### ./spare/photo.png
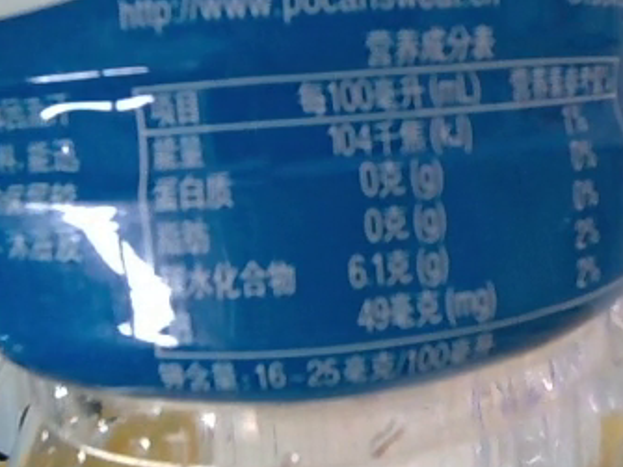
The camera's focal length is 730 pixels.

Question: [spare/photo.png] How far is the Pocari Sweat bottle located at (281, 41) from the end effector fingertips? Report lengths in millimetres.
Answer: Distance from the fingertips to the Pocari Sweat bottle located at (281, 41): 60 mm.

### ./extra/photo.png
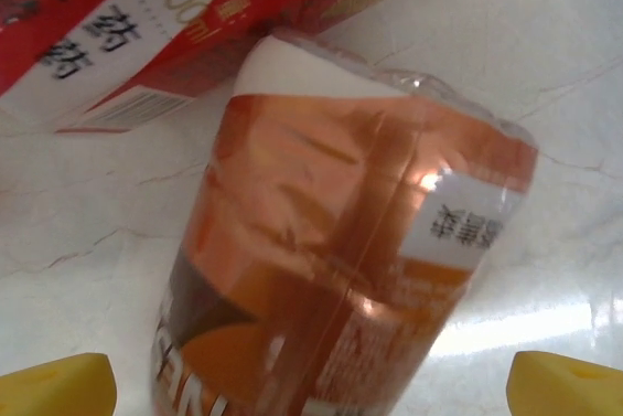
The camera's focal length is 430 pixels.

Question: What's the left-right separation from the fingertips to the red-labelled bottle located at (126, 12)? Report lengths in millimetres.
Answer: The sideways correction needed to align the end effector with the red-labelled bottle located at (126, 12) is 28 mm to the left.

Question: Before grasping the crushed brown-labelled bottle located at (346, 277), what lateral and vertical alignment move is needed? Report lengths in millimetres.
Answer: Getting the TCP in line with the crushed brown-labelled bottle located at (346, 277) takes 5 mm to the right and 36 mm up.

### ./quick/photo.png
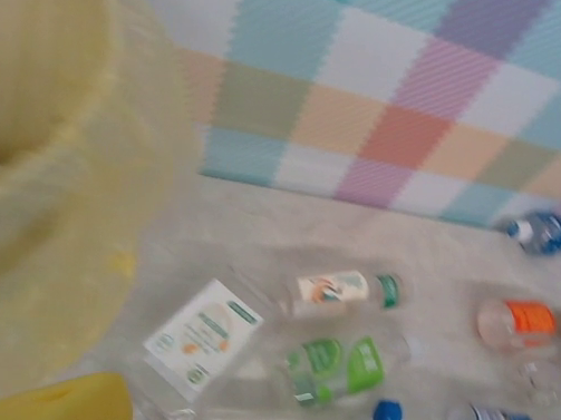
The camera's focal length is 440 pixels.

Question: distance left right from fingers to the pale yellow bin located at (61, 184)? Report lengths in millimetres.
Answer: The left-right offset of the pale yellow bin located at (61, 184) with respect to the end effector is 104 mm to the left.

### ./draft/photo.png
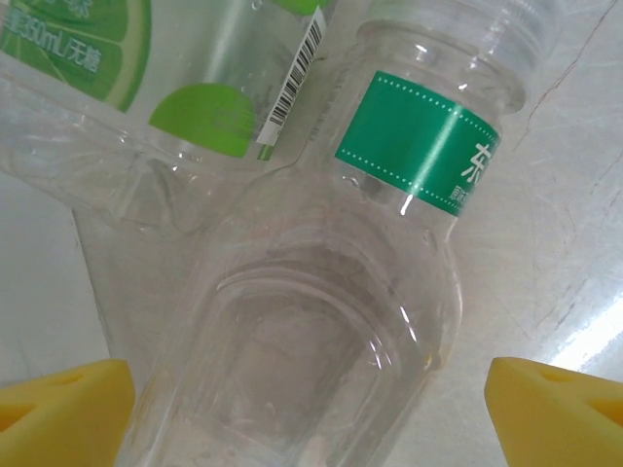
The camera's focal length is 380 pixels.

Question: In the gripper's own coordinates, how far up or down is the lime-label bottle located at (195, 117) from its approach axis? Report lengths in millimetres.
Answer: Viewed through the wrist-mounted camera, the lime-label bottle located at (195, 117) is displaced vertically from the gripper's boresight by 60 mm up.

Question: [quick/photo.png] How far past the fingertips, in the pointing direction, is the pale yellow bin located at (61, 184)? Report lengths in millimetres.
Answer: The approach-axis offset between the TCP and the pale yellow bin located at (61, 184) is 82 mm.

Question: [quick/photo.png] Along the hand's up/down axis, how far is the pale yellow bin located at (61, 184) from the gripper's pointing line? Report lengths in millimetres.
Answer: The up/down move of the end effector in its own frame that lines it up with the pale yellow bin located at (61, 184) is 18 mm up.

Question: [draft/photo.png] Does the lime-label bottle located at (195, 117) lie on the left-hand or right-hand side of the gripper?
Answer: In the photo, the lime-label bottle located at (195, 117) is found to the left of the gripper.

